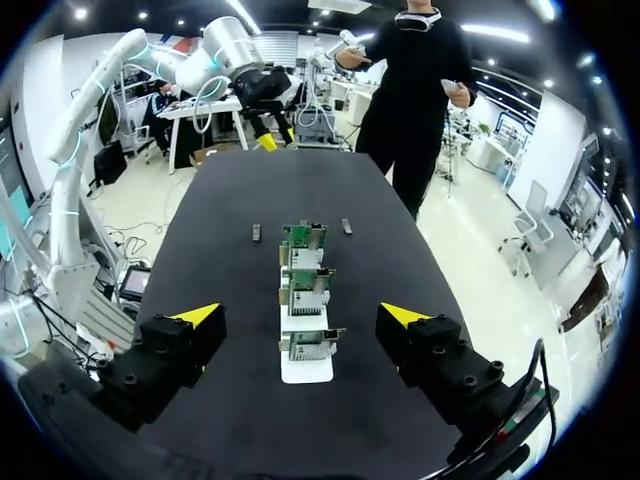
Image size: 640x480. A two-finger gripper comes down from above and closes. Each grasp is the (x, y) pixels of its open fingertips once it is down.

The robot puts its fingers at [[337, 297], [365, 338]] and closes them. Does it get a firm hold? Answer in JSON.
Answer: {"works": false, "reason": "misses"}

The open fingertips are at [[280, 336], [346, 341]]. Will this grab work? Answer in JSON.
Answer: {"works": true}

